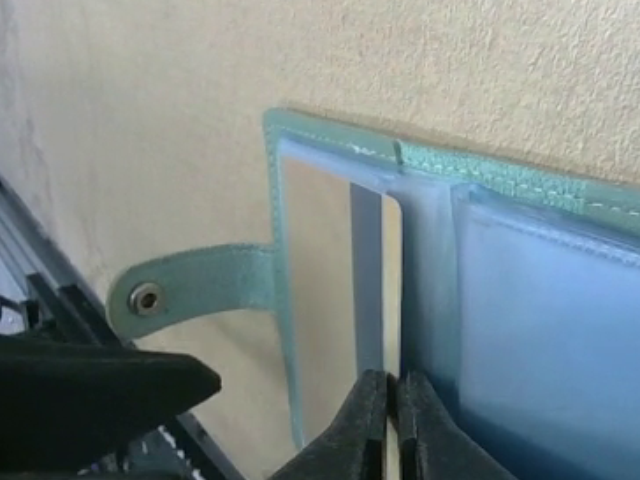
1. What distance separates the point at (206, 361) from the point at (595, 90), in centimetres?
Around 20.8 centimetres.
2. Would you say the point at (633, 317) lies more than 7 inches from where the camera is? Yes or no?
No.
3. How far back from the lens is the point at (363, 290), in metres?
Around 0.158 metres.
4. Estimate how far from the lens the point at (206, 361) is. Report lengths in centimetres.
Around 27.6 centimetres.
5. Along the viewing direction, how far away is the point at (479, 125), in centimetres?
Around 12.1 centimetres.
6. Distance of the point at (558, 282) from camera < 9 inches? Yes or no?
Yes.
